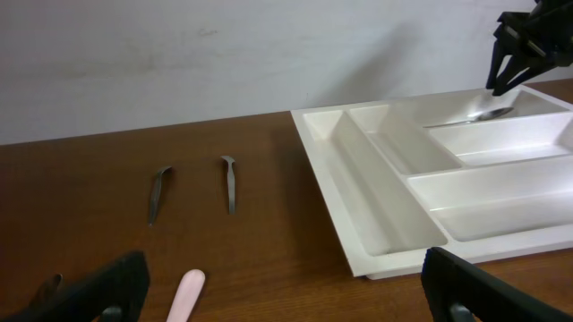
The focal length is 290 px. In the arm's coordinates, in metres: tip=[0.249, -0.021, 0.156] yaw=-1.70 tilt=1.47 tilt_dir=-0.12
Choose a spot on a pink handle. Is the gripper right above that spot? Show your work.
Pink handle: at (193, 277)
Where the gripper would land: below the image
Offset right in the image ≈ -0.098 m
Offset up in the image ≈ 0.113 m
Image right, in the arm's axes = (cos(yaw), sin(yaw)) = (cos(-1.70), sin(-1.70)) = (-0.129, -0.992)
Image up, in the arm's axes = (-sin(yaw), cos(yaw)) = (0.992, -0.129)
Move = offset right * image right + offset up * image up = -0.098 * (-0.129, -0.992) + 0.113 * (0.992, -0.129) = (0.125, 0.083) m
Target = tip + move = (0.249, -0.021) + (0.125, 0.083) = (0.374, 0.062) m
Length of the move = sqrt(0.125^2 + 0.083^2) = 0.150 m
Lined up (within 0.02 m)? 0.150 >= 0.02, so no
